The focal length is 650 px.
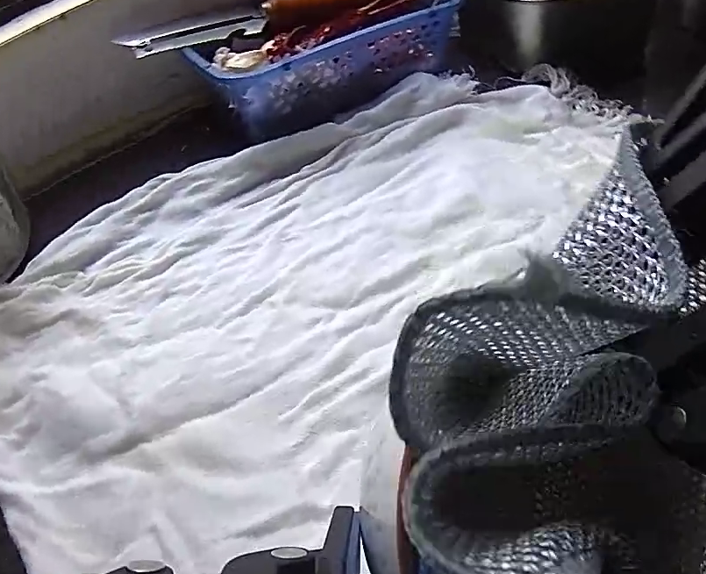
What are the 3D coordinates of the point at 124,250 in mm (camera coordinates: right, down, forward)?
(-121, -21, 335)

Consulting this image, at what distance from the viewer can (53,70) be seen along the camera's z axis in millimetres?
370

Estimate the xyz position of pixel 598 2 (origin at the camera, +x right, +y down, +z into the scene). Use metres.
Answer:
(0.154, -0.187, 0.373)

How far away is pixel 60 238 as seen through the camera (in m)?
0.34

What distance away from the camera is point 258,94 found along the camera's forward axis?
35.1 centimetres

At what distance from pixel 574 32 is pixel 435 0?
0.09 meters

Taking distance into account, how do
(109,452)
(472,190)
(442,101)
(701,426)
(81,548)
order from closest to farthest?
(701,426)
(81,548)
(109,452)
(472,190)
(442,101)

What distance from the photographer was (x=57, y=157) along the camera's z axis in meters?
0.40

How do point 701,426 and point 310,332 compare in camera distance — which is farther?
point 310,332

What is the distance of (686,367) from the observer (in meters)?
0.12

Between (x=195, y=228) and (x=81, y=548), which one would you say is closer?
(x=81, y=548)

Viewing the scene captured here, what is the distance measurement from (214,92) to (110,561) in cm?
26.4

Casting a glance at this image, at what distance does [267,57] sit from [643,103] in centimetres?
22.9

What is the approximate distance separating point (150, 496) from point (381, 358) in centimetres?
10.6

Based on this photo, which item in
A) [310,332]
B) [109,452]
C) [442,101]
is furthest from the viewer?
[442,101]

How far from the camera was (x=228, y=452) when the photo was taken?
0.24m

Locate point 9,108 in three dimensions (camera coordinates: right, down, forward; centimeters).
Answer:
(-21.8, -11.8, 36.6)

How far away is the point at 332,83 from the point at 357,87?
0.70 inches

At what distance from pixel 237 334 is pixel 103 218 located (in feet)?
0.45

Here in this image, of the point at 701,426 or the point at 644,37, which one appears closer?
the point at 701,426

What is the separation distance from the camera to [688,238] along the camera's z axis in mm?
142

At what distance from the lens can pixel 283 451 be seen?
23.9 centimetres

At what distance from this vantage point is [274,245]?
1.040 feet
